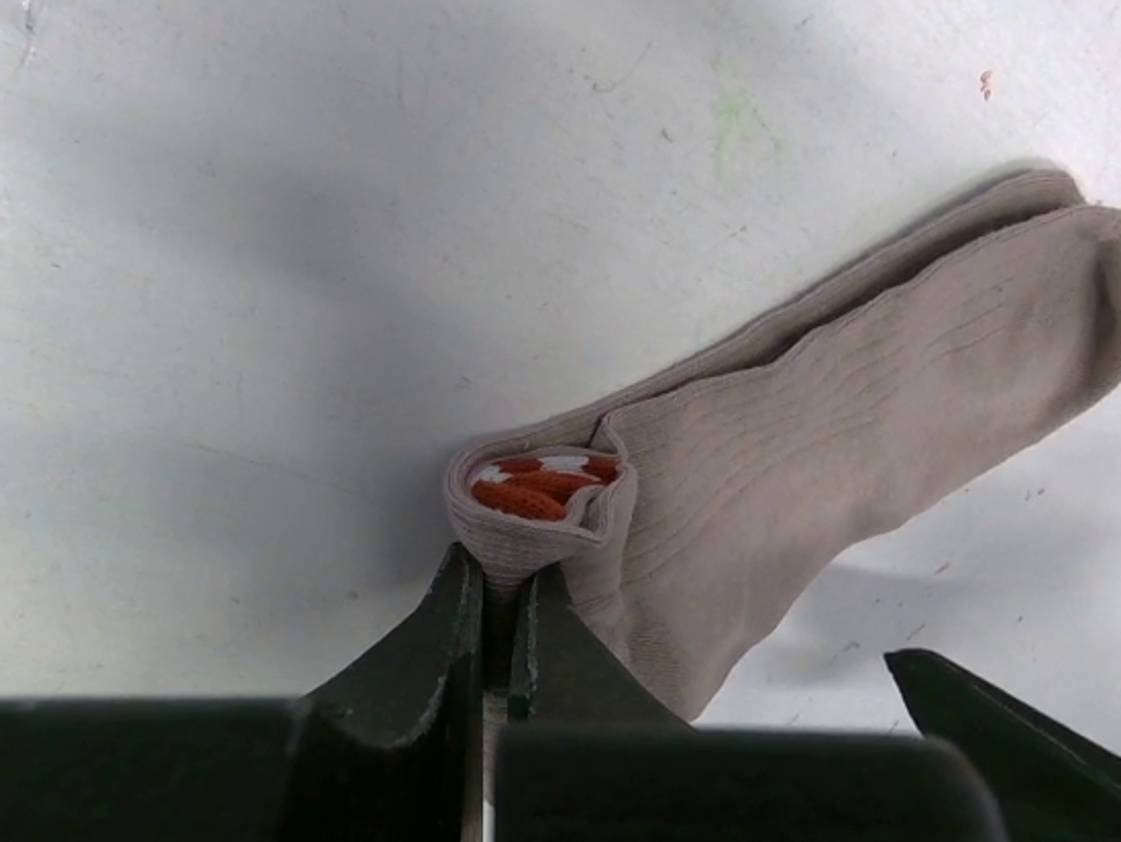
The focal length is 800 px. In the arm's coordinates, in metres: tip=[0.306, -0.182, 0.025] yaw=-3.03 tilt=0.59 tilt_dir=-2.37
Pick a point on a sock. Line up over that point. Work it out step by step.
Sock: pixel (859, 402)
Spot straight below the gripper: (476, 516)
Gap right in the image ≈ 0.097 m
Gap up in the image ≈ 0.008 m
Image right, in the arm's axes = (cos(yaw), sin(yaw)) = (cos(-3.03), sin(-3.03)) = (-0.994, -0.111)
Image up, in the arm's axes = (-sin(yaw), cos(yaw)) = (0.111, -0.994)
Move = gap right × image right + gap up × image up = 0.097 × (-0.994, -0.111) + 0.008 × (0.111, -0.994) = (-0.096, -0.019) m
Target = tip + move = (0.306, -0.182) + (-0.096, -0.019) = (0.210, -0.201) m
Length of the move = √((-0.096)² + (-0.019)²) = 0.098 m
Lined up before moving (within 0.02 m)? 0.098 ≥ 0.02, so no
